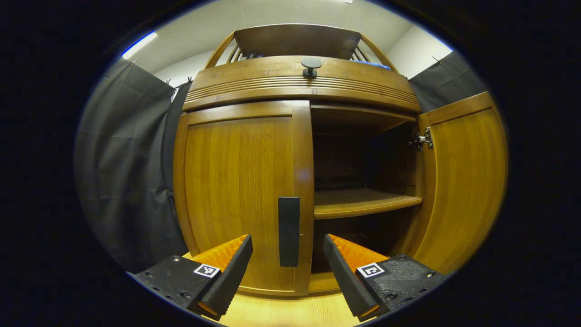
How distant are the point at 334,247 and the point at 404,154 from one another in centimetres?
35.0

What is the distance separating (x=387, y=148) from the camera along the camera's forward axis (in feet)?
1.273

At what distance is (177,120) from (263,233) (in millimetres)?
1133

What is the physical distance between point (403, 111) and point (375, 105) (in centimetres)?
8.4

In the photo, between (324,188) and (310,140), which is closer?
(310,140)

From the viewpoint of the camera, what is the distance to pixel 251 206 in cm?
22.9

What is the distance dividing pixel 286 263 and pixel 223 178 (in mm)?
193

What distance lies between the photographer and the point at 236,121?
237 millimetres

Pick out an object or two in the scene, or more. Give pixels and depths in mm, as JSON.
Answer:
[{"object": "round knob", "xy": [311, 66], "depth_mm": 202}, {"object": "dark vertical handle", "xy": [289, 231], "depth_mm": 186}, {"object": "inner shelf", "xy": [358, 205], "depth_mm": 275}, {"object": "brown wooden shoe cabinet", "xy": [299, 81], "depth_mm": 238}]

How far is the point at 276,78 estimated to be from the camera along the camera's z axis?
9.43 inches

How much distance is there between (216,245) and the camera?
0.226m

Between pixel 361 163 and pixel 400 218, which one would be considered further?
pixel 361 163

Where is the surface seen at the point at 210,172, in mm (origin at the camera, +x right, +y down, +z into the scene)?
(-141, 13, 231)

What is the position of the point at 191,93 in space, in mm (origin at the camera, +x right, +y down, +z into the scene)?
(-232, -196, 244)

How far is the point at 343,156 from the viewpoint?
0.566m

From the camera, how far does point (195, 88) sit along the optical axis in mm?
245

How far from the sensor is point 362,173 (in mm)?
564
